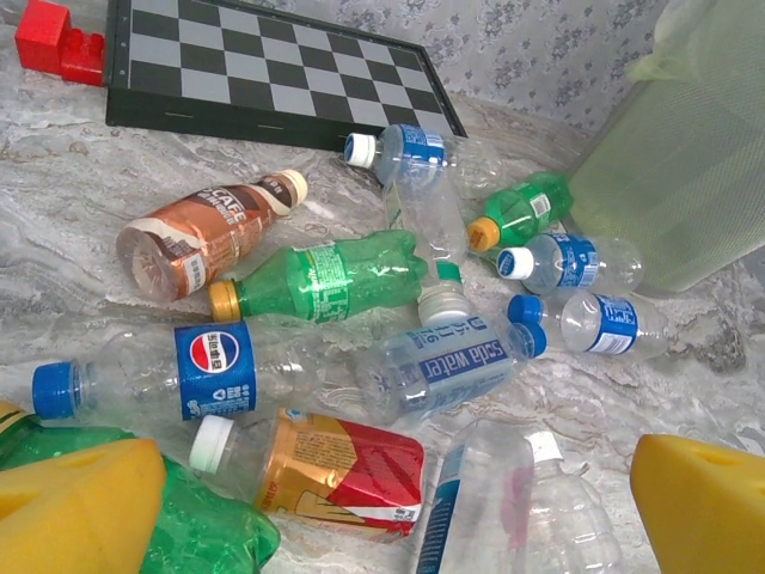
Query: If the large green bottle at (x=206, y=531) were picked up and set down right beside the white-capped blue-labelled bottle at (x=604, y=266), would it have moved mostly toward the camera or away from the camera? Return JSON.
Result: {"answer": "away from the camera"}
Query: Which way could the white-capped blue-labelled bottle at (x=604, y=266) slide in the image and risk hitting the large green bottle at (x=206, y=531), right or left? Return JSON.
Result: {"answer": "left"}
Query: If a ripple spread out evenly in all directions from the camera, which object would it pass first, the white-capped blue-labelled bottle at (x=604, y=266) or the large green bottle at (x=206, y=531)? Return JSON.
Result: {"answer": "the large green bottle"}
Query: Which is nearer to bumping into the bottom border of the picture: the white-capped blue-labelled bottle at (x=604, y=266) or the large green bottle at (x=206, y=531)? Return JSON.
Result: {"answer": "the large green bottle"}
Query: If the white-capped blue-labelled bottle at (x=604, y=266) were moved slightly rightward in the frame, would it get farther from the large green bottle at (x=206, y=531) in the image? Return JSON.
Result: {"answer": "yes"}
